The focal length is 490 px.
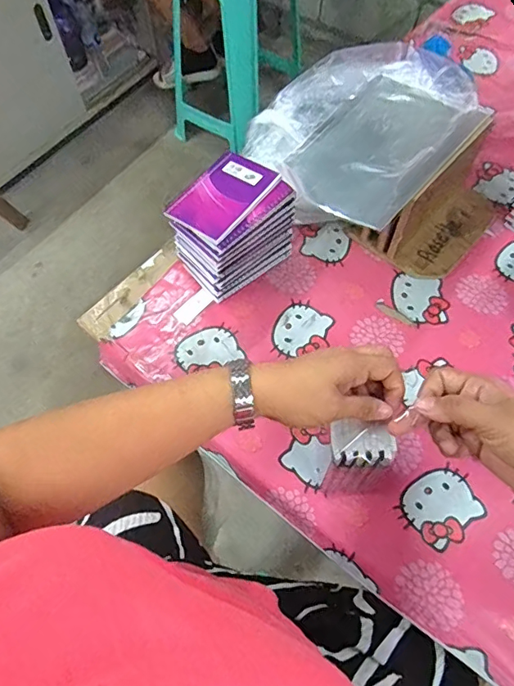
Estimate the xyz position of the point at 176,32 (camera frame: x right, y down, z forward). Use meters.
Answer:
(-0.247, -0.952, 1.493)

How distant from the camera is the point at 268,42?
198.3cm

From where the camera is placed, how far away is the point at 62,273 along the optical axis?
1.53 meters

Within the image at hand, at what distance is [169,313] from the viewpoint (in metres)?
0.65

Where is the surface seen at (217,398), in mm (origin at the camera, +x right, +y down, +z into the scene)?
(-31, 44, 385)

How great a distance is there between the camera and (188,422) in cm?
38.3

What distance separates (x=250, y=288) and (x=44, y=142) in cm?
137.8

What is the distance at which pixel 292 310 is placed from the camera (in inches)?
25.37

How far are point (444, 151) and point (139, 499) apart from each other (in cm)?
57.8

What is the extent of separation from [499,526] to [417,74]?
591 mm

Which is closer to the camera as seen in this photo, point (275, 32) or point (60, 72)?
point (60, 72)

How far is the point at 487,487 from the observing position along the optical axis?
1.751 ft

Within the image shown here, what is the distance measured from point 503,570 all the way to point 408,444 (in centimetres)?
15.4

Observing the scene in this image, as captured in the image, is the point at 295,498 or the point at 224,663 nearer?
the point at 224,663

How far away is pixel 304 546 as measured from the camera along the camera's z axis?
117.3cm

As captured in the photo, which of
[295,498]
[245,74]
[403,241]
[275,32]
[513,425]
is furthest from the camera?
[275,32]

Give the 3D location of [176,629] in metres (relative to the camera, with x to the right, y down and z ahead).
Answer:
(-0.041, 0.144, 0.245)

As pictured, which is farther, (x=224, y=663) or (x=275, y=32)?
(x=275, y=32)

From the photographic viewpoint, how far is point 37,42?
4.960 ft

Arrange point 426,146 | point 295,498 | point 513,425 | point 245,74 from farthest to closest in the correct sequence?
point 245,74
point 426,146
point 295,498
point 513,425

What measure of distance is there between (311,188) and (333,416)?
34.1 centimetres

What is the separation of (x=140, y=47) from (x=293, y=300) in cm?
168.9

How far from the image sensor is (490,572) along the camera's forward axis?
50.0 cm
